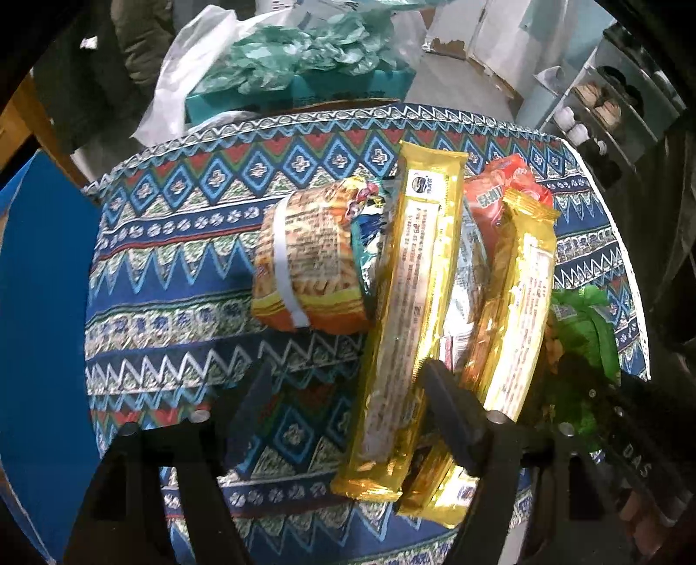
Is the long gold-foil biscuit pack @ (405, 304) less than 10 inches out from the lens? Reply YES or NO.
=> YES
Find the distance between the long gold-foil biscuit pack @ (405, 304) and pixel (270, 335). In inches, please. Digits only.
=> 3.8
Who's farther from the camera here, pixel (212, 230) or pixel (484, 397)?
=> pixel (212, 230)
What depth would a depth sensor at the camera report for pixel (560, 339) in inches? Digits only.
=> 4.9
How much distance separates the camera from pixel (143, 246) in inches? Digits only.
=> 6.4
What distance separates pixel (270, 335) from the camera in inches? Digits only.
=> 6.8
